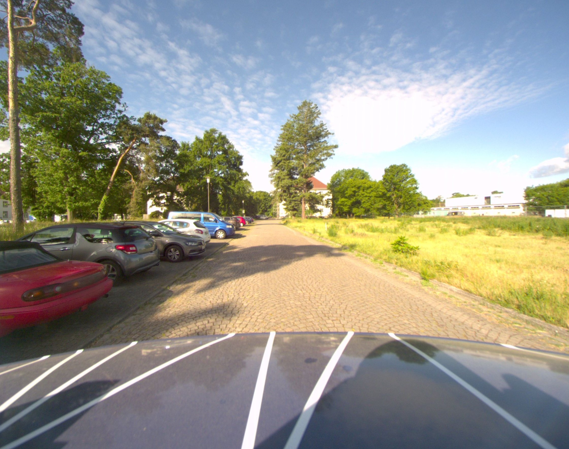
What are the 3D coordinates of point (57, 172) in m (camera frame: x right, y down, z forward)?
(-35.79, -8.18, 34.28)

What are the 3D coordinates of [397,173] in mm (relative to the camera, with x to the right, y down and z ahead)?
(23903, -10919, 49888)

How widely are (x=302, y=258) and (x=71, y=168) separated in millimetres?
41081

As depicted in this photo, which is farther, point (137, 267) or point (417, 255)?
point (417, 255)

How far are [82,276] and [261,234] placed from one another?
1703 cm

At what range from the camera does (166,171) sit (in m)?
49.6

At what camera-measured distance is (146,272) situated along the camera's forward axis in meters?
5.68

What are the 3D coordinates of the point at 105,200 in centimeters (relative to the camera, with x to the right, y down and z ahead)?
(-2856, -384, 3526)

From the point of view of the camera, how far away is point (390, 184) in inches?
1810

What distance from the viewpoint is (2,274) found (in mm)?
3320

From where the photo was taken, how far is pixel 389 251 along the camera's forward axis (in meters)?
8.97

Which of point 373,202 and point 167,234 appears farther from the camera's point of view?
point 373,202

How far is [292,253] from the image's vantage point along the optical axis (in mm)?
10034

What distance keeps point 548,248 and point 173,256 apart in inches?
624

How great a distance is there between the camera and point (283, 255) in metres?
9.52

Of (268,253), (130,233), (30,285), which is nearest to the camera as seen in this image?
(30,285)

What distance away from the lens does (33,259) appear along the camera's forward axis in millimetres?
3574

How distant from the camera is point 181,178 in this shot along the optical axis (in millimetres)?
54474

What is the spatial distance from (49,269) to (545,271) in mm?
11480

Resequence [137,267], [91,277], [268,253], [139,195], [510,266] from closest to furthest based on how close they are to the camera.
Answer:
[91,277]
[137,267]
[510,266]
[268,253]
[139,195]

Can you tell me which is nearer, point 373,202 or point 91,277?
point 91,277

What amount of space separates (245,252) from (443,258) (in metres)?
7.65

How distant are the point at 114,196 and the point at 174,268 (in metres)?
39.1
